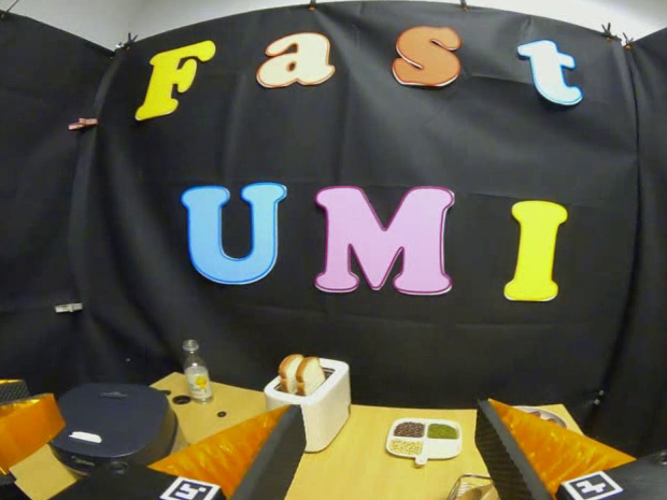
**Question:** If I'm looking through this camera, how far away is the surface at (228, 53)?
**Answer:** The depth is 921 millimeters.

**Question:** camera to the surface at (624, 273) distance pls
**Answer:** It's roughly 772 millimeters from the lens.

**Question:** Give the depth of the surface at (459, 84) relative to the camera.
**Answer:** 865 millimeters from the camera.

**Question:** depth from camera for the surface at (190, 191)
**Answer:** Looks like 975 millimeters.

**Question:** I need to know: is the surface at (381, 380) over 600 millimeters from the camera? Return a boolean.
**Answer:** True

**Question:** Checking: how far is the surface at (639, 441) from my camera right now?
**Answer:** Approximately 551 millimeters.

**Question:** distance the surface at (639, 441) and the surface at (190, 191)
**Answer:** I get 1618 millimeters.

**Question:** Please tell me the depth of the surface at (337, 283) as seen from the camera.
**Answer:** Looks like 933 millimeters.

